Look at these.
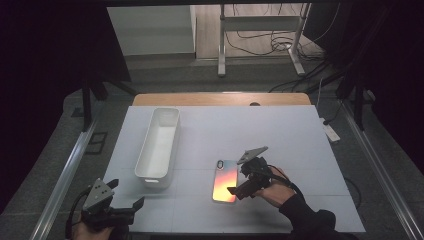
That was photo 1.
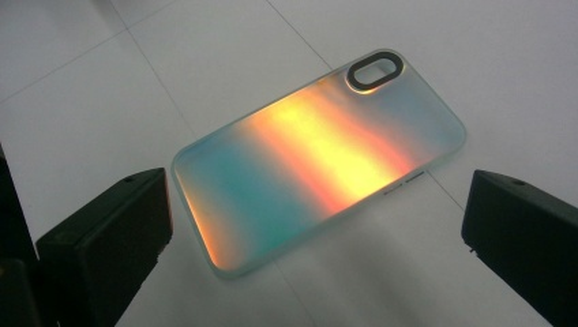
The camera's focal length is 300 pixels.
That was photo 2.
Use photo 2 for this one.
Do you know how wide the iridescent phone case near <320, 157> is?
0.071 m
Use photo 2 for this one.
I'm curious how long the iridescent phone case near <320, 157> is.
0.148 m
